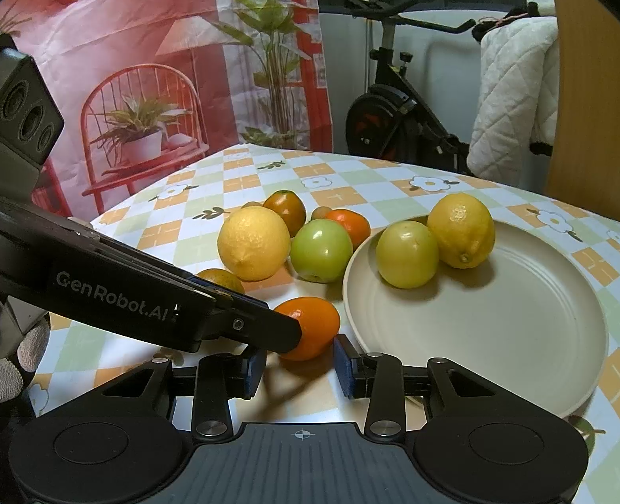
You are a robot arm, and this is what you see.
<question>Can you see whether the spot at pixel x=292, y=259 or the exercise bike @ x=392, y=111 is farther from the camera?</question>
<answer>exercise bike @ x=392, y=111</answer>
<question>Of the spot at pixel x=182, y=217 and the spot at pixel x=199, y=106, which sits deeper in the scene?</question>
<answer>spot at pixel x=199, y=106</answer>
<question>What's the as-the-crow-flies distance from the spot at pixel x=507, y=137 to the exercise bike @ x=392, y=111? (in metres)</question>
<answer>0.603</answer>
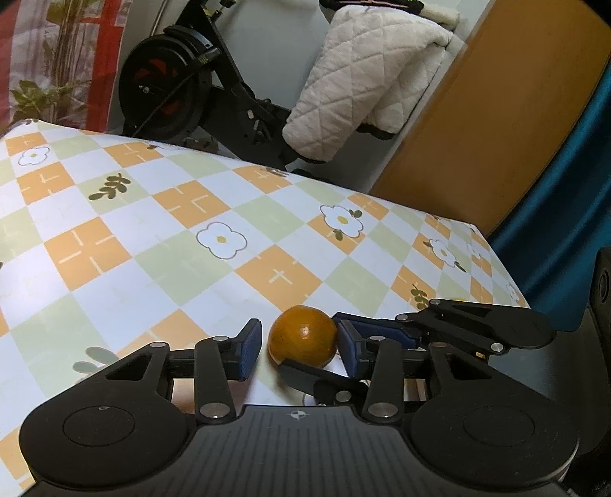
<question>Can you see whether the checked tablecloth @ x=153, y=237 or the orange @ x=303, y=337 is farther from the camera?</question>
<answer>checked tablecloth</answer>
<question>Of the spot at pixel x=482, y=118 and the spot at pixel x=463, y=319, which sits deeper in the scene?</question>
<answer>spot at pixel x=482, y=118</answer>
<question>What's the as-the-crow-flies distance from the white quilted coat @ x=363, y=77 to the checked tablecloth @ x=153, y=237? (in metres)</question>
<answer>0.604</answer>
